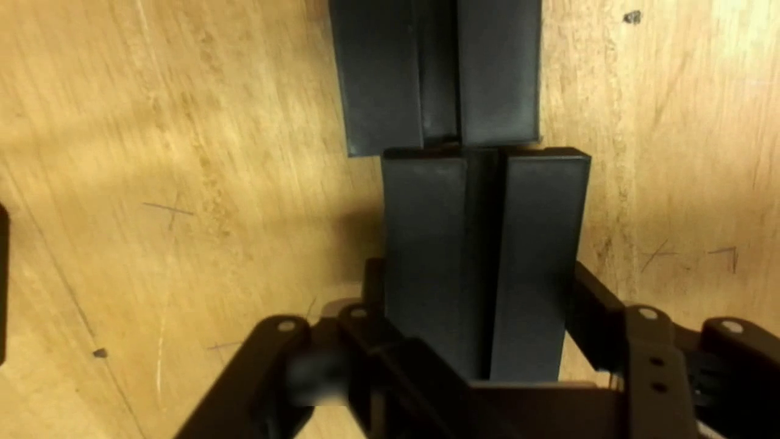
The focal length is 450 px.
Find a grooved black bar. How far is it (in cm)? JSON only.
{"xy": [545, 172], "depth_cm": 13.1}
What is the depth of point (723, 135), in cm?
16.1
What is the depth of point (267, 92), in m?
0.156
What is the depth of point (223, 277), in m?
0.181
